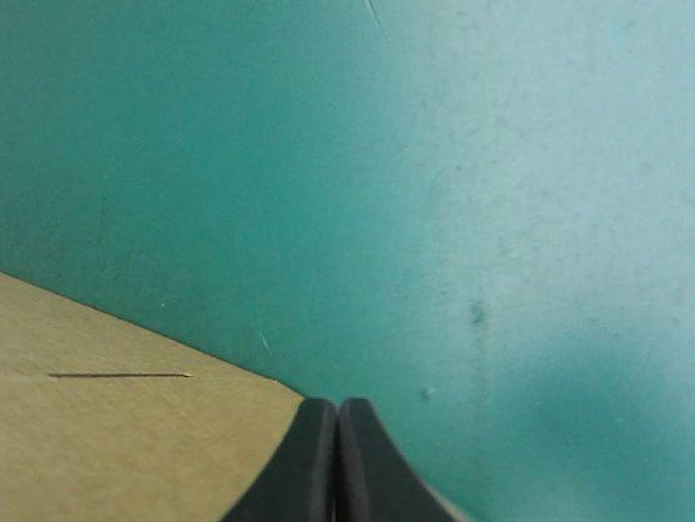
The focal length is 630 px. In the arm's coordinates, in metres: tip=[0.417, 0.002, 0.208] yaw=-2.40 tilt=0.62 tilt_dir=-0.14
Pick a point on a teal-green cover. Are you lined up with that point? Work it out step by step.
Teal-green cover: pixel (453, 212)
Going straight down, the gripper lands at: (472, 397)
Offset right in the picture ≈ -0.007 m
Offset up in the picture ≈ 0.073 m
Picture right, in the arm's axes = (cos(yaw), sin(yaw)) = (cos(-2.40), sin(-2.40)) = (-0.737, -0.675)
Picture up, in the arm's axes = (-sin(yaw), cos(yaw)) = (0.675, -0.737)
Move = offset right × picture right + offset up × picture up = -0.007 × (-0.737, -0.675) + 0.073 × (0.675, -0.737) = (0.054, -0.049) m
New position = tip + move = (0.417, 0.002) + (0.054, -0.049) = (0.471, -0.047) m
Distance to move = √(0.054² + (-0.049)²) = 0.073 m
Lined up (within 0.02 m)? 0.073 ≥ 0.02, so no
